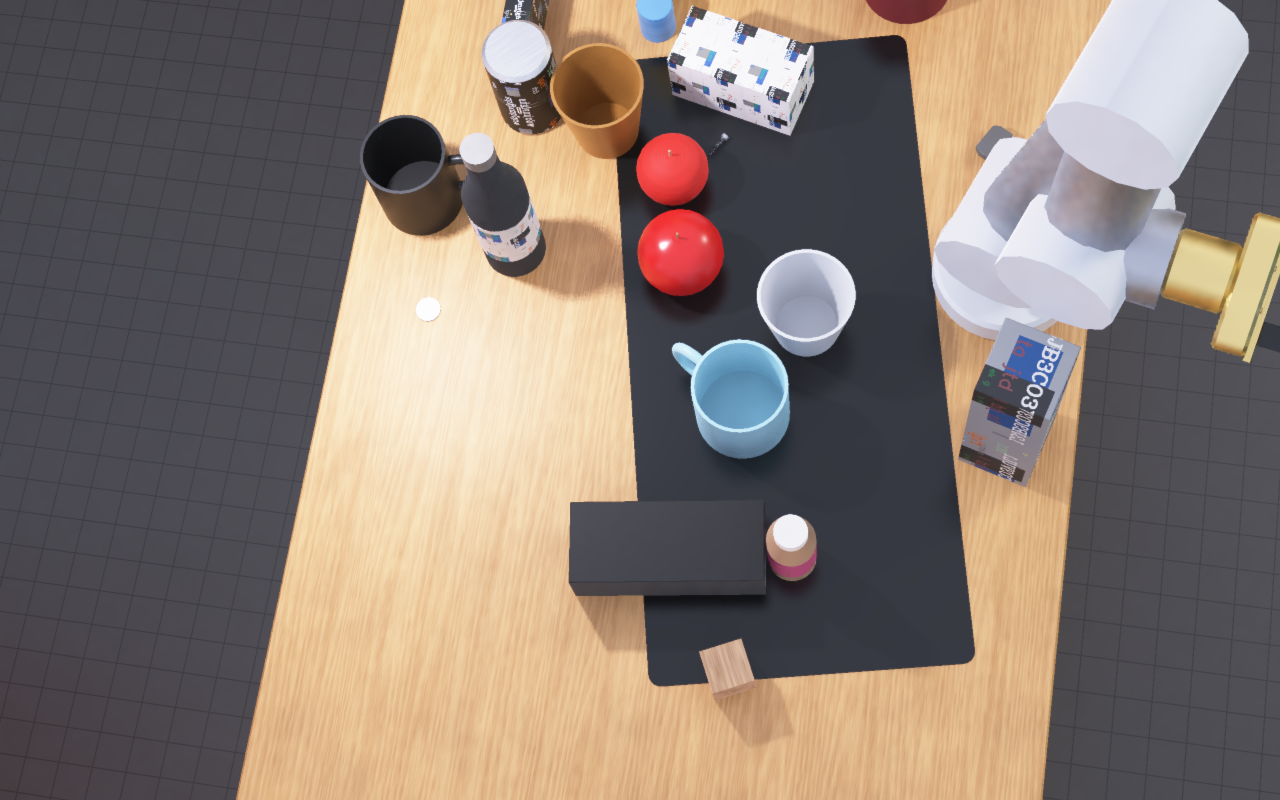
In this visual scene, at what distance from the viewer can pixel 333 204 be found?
2.73 metres

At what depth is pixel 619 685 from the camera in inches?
71.55

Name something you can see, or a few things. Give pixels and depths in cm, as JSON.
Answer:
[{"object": "bottle", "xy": [791, 547], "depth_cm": 174.0}, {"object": "cylinder", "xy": [656, 19], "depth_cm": 196.5}]

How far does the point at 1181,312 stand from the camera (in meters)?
2.58

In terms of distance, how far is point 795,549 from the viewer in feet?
5.73

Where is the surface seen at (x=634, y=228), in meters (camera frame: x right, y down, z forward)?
(-0.005, -0.167, 1.952)

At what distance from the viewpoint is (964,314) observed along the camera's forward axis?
1.86 metres

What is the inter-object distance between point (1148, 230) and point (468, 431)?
2.205 ft

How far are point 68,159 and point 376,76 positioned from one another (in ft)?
1.46

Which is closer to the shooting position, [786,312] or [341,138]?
[786,312]

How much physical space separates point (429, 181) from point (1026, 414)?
23.67 inches

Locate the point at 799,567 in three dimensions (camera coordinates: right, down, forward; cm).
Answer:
(14.2, 14.9, 178.4)

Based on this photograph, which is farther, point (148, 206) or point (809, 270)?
point (148, 206)

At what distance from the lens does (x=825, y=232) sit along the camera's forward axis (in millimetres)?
1933

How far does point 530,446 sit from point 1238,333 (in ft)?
2.18

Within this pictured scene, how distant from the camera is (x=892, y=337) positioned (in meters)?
1.90

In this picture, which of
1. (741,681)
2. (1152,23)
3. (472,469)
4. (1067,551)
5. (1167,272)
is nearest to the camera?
(1152,23)

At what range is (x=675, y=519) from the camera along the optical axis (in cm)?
179.9
